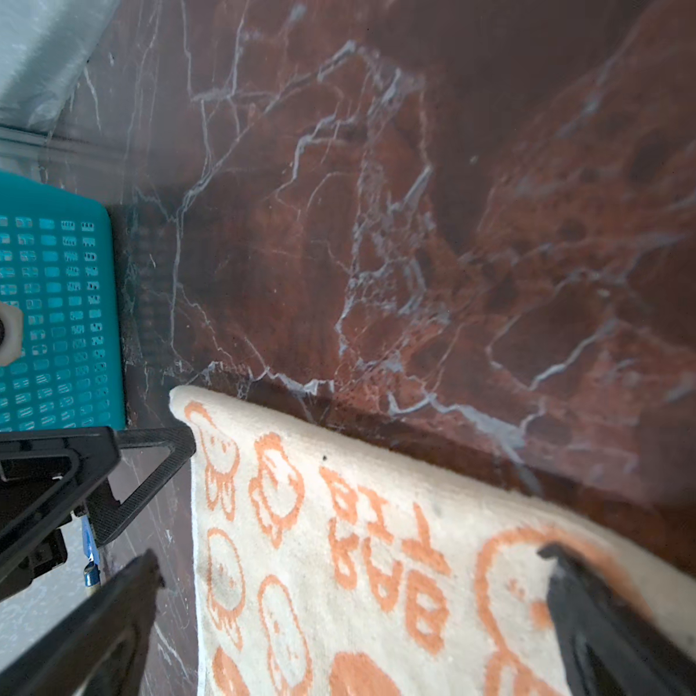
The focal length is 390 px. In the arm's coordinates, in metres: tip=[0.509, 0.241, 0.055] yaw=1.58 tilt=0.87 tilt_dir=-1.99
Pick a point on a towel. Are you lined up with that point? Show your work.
Towel: pixel (372, 571)
Going straight down, the gripper lands at: (427, 517)
Error right in the picture ≈ -0.024 m
Error up in the picture ≈ -0.030 m
Picture right, in the arm's axes = (cos(yaw), sin(yaw)) = (cos(1.58), sin(1.58)) = (-0.009, 1.000)
Picture up, in the arm's axes = (-sin(yaw), cos(yaw)) = (-1.000, -0.009)
Move = error right × picture right + error up × picture up = -0.024 × (-0.009, 1.000) + (-0.030) × (-1.000, -0.009) = (0.030, -0.024) m
Goal = tip + move = (0.509, 0.241) + (0.030, -0.024) = (0.539, 0.217) m
Distance to move = √(0.030² + (-0.024)²) = 0.038 m
Lined up (within 0.02 m)? 0.038 ≥ 0.02, so no
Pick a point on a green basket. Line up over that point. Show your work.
Green basket: pixel (20, 235)
Going straight down, the gripper lands at: (427, 517)
Error right in the picture ≈ -0.291 m
Error up in the picture ≈ 0.098 m
Picture right, in the arm's axes = (cos(yaw), sin(yaw)) = (cos(1.58), sin(1.58)) = (-0.009, 1.000)
Picture up, in the arm's axes = (-sin(yaw), cos(yaw)) = (-1.000, -0.009)
Move = error right × picture right + error up × picture up = -0.291 × (-0.009, 1.000) + 0.098 × (-1.000, -0.009) = (-0.095, -0.292) m
Goal = tip + move = (0.509, 0.241) + (-0.095, -0.292) = (0.414, -0.051) m
Distance to move = √((-0.095)² + (-0.292)²) = 0.307 m
Lined up already (within 0.02 m)? 0.307 ≥ 0.02, so no
